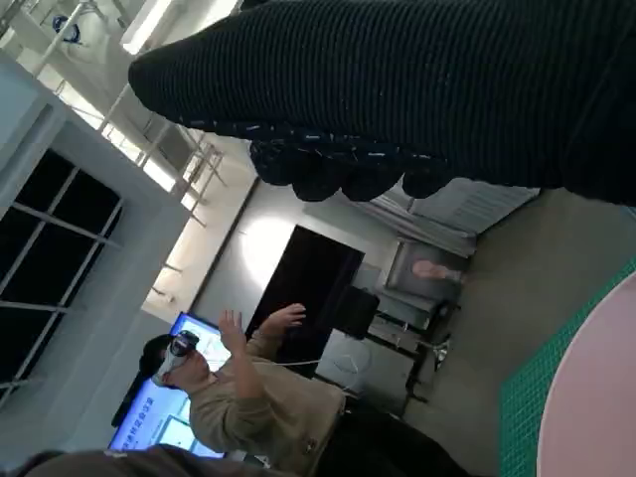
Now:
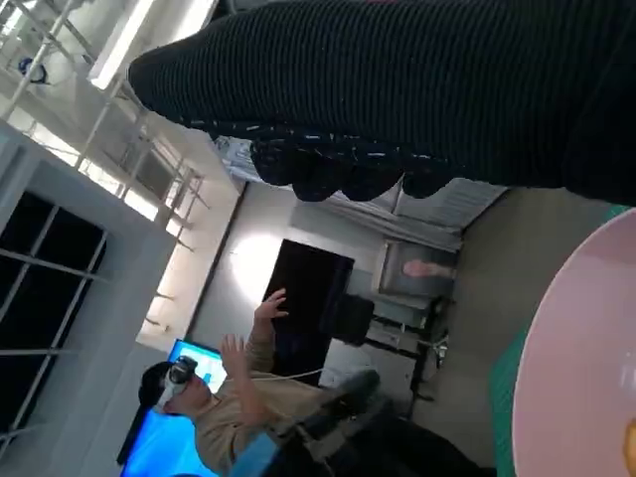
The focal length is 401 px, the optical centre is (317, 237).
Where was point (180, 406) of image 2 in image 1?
[178, 379]
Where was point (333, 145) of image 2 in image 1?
on the gripper
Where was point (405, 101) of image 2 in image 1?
on the gripper
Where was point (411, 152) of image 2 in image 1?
on the gripper
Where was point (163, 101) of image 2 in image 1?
on the gripper
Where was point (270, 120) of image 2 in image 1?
on the gripper
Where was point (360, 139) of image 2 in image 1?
on the gripper
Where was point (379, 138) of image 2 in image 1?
on the gripper
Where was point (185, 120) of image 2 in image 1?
on the gripper
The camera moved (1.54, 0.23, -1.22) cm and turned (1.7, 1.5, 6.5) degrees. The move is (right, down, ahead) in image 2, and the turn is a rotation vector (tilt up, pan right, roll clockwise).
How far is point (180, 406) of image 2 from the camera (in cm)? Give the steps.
Match in image 1: (178, 379)
Lens distortion: small
Without the rotation = (178, 379) rotated by (-1.7, -1.5, -6.5) degrees = (183, 410)
Parallax in y = 410 - 406 = 4 px, too small to triangulate
Depth ≈ 128.3 cm
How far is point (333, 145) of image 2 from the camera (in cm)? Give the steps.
Match in image 1: it moves with the camera, so can't triangulate
Depth ≈ 7.4 cm
